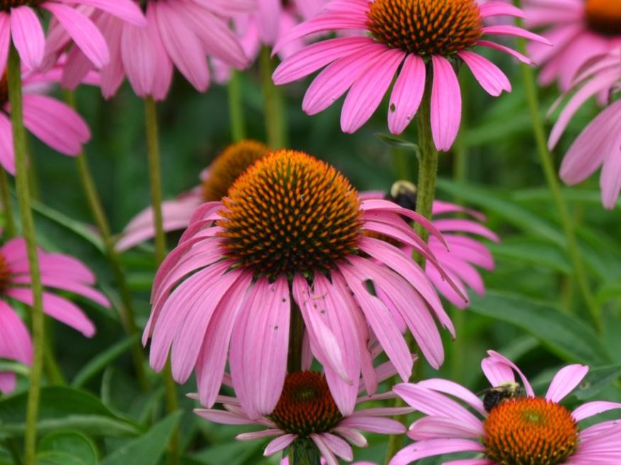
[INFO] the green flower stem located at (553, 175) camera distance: 57 cm
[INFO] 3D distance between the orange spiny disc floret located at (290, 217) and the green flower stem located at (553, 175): 15 cm
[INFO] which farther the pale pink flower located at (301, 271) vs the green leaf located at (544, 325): the green leaf
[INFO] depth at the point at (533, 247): 61 cm
